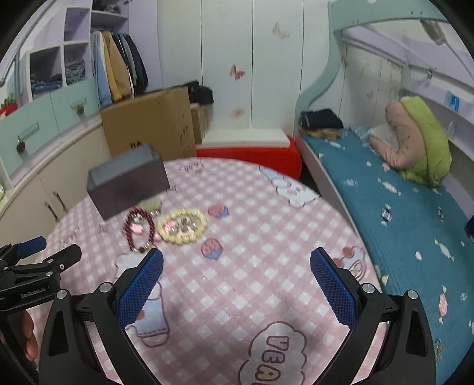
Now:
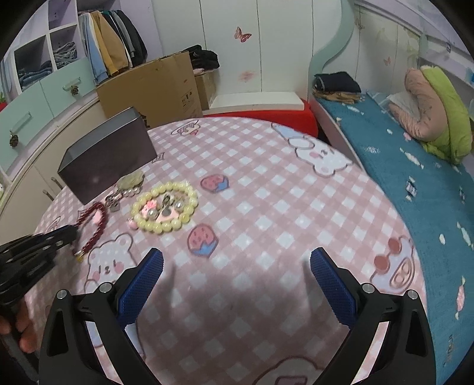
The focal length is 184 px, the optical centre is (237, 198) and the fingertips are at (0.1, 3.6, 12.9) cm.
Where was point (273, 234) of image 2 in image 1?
[259, 245]
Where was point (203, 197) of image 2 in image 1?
[210, 220]
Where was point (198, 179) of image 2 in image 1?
[206, 207]
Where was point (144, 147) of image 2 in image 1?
[160, 179]
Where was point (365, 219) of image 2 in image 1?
[324, 235]
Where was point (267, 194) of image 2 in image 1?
[255, 219]
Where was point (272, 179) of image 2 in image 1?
[259, 209]
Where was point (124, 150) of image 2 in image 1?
[145, 180]
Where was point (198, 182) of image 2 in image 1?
[206, 210]
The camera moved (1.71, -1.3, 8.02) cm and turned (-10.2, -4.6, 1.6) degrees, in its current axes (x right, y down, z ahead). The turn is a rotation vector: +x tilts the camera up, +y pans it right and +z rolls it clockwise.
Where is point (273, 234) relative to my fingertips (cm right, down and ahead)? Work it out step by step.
Same point in image 1: (259, 245)
Lens distortion: small
Without the rotation = (259, 245) rotated by (10.2, 4.6, -1.6) degrees = (274, 211)
Disparity in y = 211 − 234 = -23 px
Pixels from centre = 211 − 198 = 13 px
Depth = (focal length × move down − pixels from centre × move ahead) ÷ disparity = (184 × (-1.3) − 13 × 8.02) ÷ (-23) = (-239.2 − 104.26) ÷ (-23) = -343.46 ÷ (-23) = 14.9 cm
Right of the camera = (x − centre x) × depth ÷ focal length = (273 − 237) × 14.9 ÷ 184 = 2.9 cm
Down from the camera = (y − centre y) × depth ÷ focal length = (234 − 198) × 14.9 ÷ 184 = 2.9 cm
Offset = (right, down, depth) − fingertips = (2.9, 2.9, 14.9) − (0.1, 3.6, 12.9) = (2.8, -0.7, 2.0) cm
If I closed now, would that point be between the fingertips? no
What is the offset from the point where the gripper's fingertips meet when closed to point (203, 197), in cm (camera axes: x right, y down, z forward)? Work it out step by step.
Same point in image 1: (210, 220)
Lens distortion: small
Without the rotation = (210, 220) rotated by (10.2, 4.6, -1.6) degrees = (225, 188)
Disparity in x = 225 − 203 = 22 px
Pixels from centre = 225 − 237 = -12 px
Depth = (focal length × move right − pixels from centre × move ahead) ÷ disparity = (184 × 1.71 − (-12) × 8.02) ÷ 22 = (314.64 − (-96.24)) ÷ 22 = 410.88 ÷ 22 = 18.7 cm
Right of the camera = (x − centre x) × depth ÷ focal length = (203 − 237) × 18.7 ÷ 184 = -3.5 cm
Down from the camera = (y − centre y) × depth ÷ focal length = (197 − 198) × 18.7 ÷ 184 = -0.1 cm
Offset = (right, down, depth) − fingertips = (-3.5, -0.1, 18.7) − (0.1, 3.6, 12.9) = (-3.6, -3.7, 5.8) cm
If I closed now, would that point be between the fingertips? no
